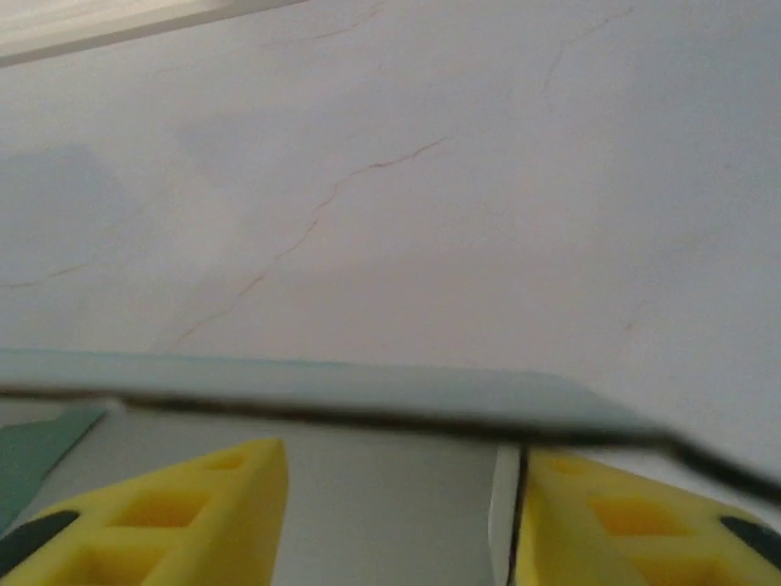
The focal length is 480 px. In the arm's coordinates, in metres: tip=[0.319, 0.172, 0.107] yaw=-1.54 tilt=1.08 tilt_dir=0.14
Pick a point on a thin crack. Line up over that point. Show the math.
Thin crack: pixel (565, 43)
Going straight down, the gripper lands at: (449, 535)
Error right in the picture ~ 0.096 m
Error up in the picture ~ 0.286 m
Picture right, in the arm's axes = (cos(yaw), sin(yaw)) = (cos(-1.54), sin(-1.54)) = (0.031, -1.000)
Picture up, in the arm's axes = (-sin(yaw), cos(yaw)) = (1.000, 0.031)
Move = error right * picture right + error up * picture up = 0.096 * (0.031, -1.000) + 0.286 * (1.000, 0.031) = (0.289, -0.087) m
Target = tip + move = (0.319, 0.172) + (0.289, -0.087) = (0.608, 0.085) m
Length of the move = sqrt(0.289**2 + (-0.087)**2) = 0.302 m
Lined up already (within 0.02 m)? 0.302 >= 0.02, so no
